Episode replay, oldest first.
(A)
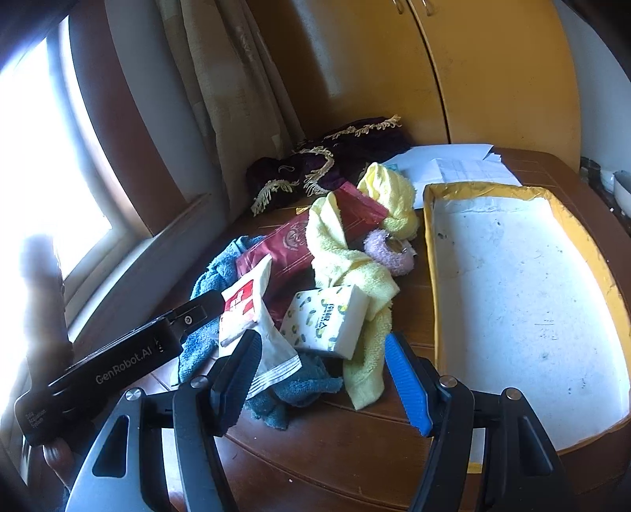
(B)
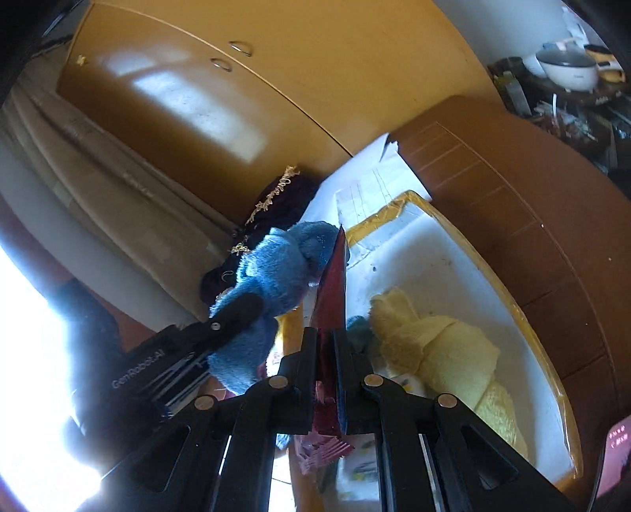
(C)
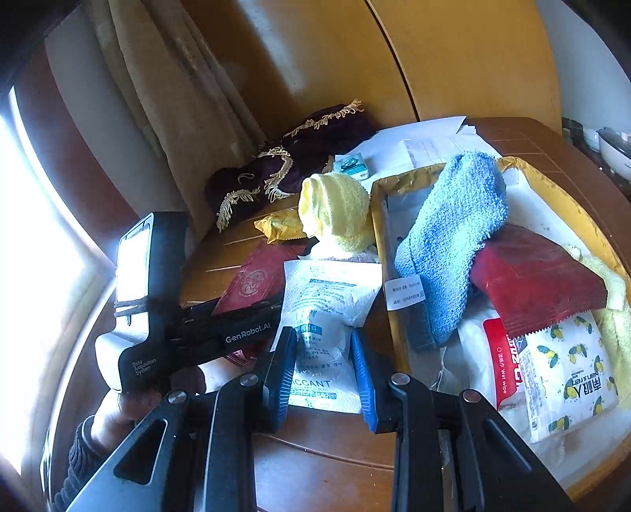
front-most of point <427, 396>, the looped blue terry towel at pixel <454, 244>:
Point <427, 396>.
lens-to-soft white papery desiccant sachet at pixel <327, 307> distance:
0.123 meters.
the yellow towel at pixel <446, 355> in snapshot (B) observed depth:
0.119 meters.
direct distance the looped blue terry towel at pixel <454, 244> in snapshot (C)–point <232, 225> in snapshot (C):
0.421 meters.
